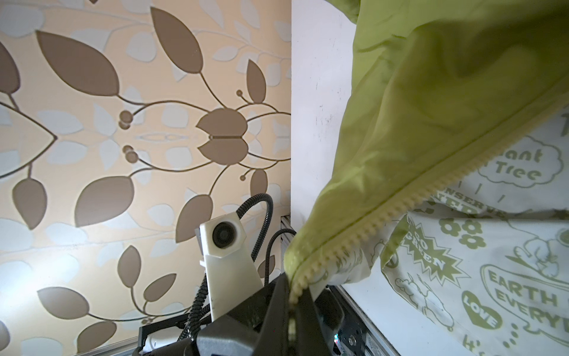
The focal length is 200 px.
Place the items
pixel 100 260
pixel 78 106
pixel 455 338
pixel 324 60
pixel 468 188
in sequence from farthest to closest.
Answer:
1. pixel 100 260
2. pixel 78 106
3. pixel 324 60
4. pixel 455 338
5. pixel 468 188

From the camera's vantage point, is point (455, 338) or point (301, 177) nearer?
point (455, 338)

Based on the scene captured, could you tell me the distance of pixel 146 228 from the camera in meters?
0.543

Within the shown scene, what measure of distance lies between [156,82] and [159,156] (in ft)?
0.573

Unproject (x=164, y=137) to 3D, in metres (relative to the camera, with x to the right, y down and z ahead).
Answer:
(-0.335, -0.088, 0.521)

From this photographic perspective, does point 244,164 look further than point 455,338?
Yes

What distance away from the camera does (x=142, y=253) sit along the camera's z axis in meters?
0.551

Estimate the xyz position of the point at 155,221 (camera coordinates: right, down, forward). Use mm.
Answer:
(-378, 124, 548)

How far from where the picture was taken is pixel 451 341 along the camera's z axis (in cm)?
20.5

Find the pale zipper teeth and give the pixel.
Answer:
[400, 206]

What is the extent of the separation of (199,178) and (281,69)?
0.390 metres

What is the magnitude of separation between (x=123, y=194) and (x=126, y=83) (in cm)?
25.5

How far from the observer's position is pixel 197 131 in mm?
549

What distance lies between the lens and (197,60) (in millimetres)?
520

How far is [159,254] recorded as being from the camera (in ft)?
1.866

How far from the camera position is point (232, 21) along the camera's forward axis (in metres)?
0.536

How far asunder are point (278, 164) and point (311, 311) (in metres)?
0.596

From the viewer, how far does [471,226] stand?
0.550ft
